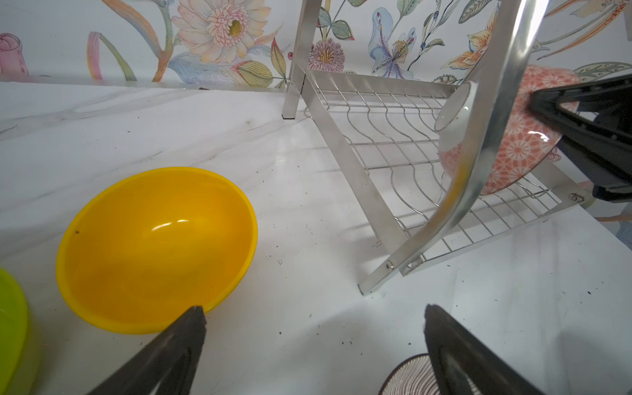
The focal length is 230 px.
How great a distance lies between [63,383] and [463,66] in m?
0.851

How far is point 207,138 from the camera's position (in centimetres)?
29.0

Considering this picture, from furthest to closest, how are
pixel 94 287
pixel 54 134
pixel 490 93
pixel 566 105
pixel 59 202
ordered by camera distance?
pixel 54 134 → pixel 59 202 → pixel 566 105 → pixel 94 287 → pixel 490 93

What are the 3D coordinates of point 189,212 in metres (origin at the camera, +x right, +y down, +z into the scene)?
(-0.109, 0.012, 0.197)

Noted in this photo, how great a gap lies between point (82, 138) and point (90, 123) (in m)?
0.024

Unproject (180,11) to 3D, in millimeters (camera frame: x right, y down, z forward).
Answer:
(-189, -241, 310)

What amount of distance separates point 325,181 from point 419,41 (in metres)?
0.435

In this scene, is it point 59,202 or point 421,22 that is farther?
point 421,22

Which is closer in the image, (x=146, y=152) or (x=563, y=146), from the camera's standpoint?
(x=563, y=146)

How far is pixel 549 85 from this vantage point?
165 mm

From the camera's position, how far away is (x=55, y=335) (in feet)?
0.498

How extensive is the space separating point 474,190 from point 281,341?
171mm

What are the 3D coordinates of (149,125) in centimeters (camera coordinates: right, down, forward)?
(-20.3, -8.2, 27.6)

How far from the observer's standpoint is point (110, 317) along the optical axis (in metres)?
0.121

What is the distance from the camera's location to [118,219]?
0.164 m

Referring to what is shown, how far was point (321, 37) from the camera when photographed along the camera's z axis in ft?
1.370

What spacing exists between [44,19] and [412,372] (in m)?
0.504

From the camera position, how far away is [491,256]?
30.9 centimetres

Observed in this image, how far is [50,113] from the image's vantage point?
0.247 metres

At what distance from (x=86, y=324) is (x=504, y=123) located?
0.923 ft

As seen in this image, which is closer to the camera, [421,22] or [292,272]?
[292,272]

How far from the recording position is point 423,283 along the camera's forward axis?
255 millimetres

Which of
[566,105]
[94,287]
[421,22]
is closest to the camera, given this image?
[94,287]
